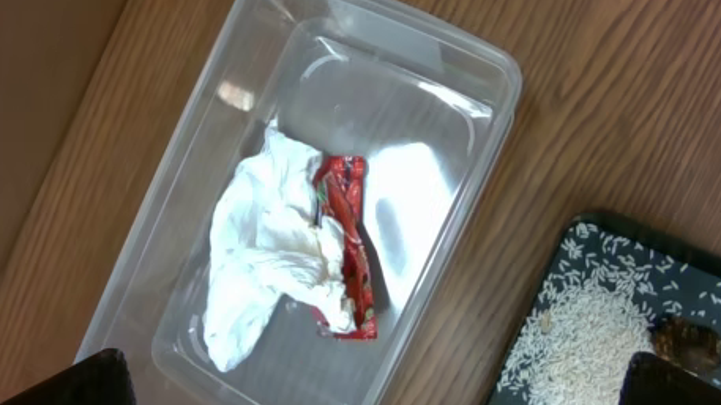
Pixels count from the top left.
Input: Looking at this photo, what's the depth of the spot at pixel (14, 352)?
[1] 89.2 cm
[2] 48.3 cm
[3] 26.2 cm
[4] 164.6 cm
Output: 2
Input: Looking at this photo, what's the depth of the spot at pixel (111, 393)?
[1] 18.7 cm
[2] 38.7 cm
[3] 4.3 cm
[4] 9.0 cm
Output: 4
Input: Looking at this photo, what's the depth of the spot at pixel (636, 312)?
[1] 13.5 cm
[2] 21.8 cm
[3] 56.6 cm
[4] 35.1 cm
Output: 4
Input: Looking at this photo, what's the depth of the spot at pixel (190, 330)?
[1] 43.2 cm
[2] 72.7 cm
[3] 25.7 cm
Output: 1
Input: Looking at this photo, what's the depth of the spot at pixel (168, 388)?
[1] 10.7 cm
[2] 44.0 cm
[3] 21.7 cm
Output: 2
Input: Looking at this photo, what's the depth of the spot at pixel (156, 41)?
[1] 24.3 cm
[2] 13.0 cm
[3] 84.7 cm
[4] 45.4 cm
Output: 4
